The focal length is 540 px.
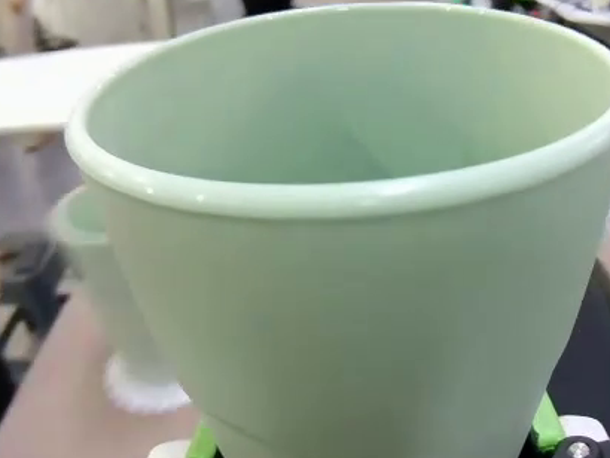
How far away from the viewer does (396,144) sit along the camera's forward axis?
11.7cm

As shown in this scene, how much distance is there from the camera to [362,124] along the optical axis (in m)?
0.12

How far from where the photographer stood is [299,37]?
10.7 cm

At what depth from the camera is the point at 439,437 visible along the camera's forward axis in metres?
0.07

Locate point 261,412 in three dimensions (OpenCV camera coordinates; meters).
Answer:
(-0.006, 0.024, 0.069)

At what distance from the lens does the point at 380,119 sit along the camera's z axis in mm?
115

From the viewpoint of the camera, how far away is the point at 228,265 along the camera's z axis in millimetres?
53

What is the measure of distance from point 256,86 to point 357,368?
67 mm

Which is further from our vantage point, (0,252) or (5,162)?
(5,162)

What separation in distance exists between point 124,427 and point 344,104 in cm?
36.8

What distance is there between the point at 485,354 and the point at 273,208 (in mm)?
32

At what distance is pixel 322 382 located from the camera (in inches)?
2.41

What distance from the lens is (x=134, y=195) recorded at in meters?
0.05

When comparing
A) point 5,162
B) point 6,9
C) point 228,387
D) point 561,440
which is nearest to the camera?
point 228,387

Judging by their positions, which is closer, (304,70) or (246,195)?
(246,195)

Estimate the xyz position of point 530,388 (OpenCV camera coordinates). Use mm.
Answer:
(33, 24, 74)

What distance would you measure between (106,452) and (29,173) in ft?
9.47

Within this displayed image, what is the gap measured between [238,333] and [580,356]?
1.480ft

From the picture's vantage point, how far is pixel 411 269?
5.0 cm

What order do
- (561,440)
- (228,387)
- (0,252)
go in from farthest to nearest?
(0,252)
(561,440)
(228,387)

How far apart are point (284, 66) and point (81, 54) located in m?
1.55

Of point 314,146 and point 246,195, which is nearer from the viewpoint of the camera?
point 246,195

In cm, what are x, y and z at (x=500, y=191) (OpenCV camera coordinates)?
(1.8, -0.3, 4.7)
